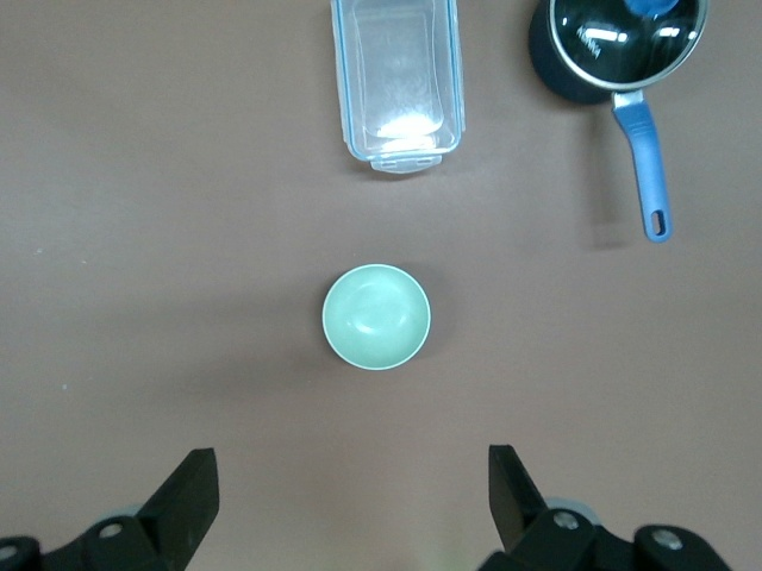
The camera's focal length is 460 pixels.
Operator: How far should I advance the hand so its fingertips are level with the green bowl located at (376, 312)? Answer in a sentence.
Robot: Looking down the gripper's axis, the fingertips are behind the green bowl located at (376, 312) by 44.4 cm.
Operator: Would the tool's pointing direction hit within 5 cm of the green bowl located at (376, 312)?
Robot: yes
